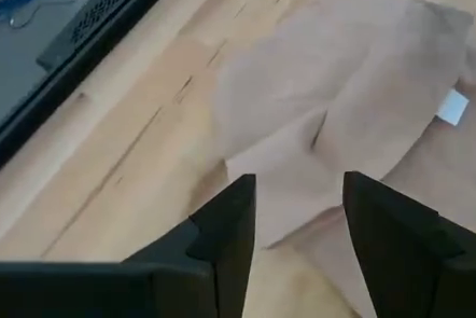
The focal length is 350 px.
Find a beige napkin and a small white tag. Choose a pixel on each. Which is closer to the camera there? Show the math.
Beige napkin: at (332, 93), depth ≈ 30.1 cm
Small white tag: at (453, 106), depth ≈ 27.0 cm
Compare the depths: 27.0 < 30.1
Closer to the camera: small white tag
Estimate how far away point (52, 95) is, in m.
0.337
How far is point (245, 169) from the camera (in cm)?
28.0
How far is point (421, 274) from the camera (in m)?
0.062
